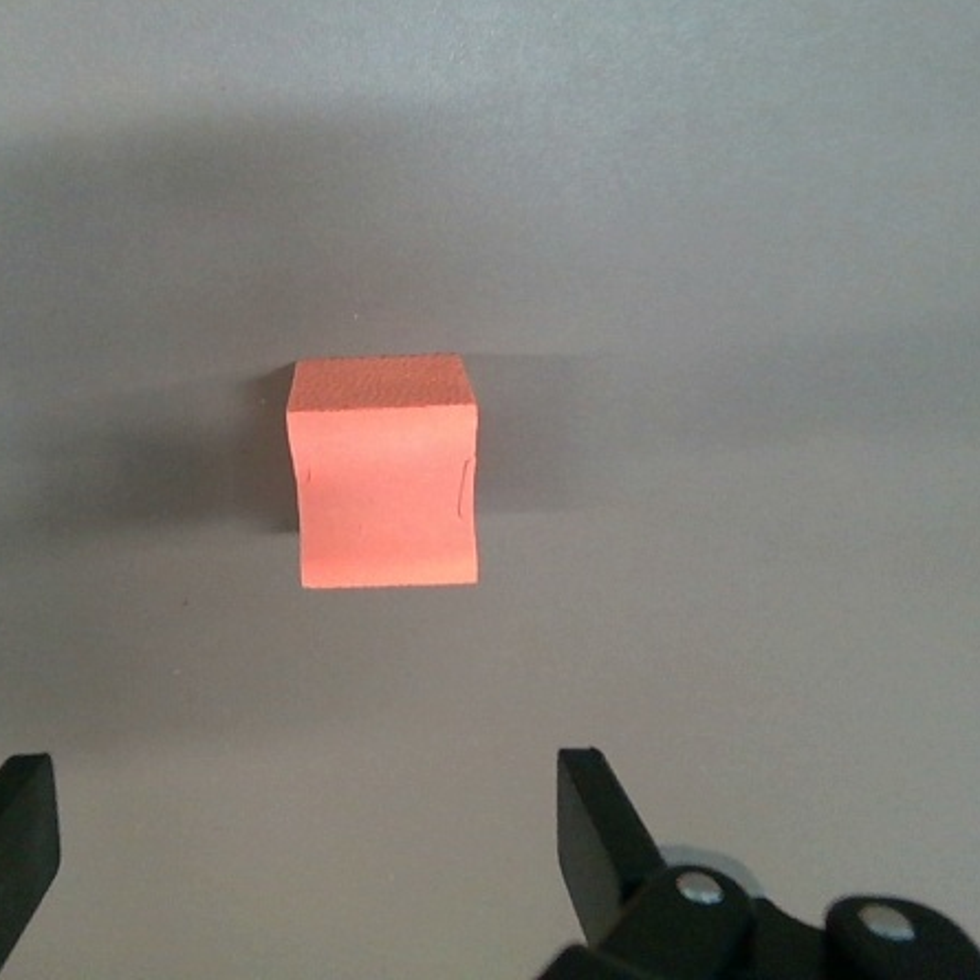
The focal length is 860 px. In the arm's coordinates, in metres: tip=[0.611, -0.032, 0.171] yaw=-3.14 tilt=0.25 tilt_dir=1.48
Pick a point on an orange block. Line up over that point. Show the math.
Orange block: at (382, 428)
Where the gripper would land: (336, 501)
Gap right in the image ≈ 0.015 m
Gap up in the image ≈ 0.025 m
Image right, in the arm's axes = (cos(yaw), sin(yaw)) = (cos(-3.14), sin(-3.14)) = (-1.000, -0.002)
Image up, in the arm's axes = (-sin(yaw), cos(yaw)) = (0.002, -1.000)
Move = gap right × image right + gap up × image up = 0.015 × (-1.000, -0.002) + 0.025 × (0.002, -1.000) = (-0.015, -0.025) m
New position = tip + move = (0.611, -0.032) + (-0.015, -0.025) = (0.596, -0.057) m
Length of the move = √((-0.015)² + (-0.025)²) = 0.029 m
Lined up already (within 0.02 m)? 0.029 ≥ 0.02, so no
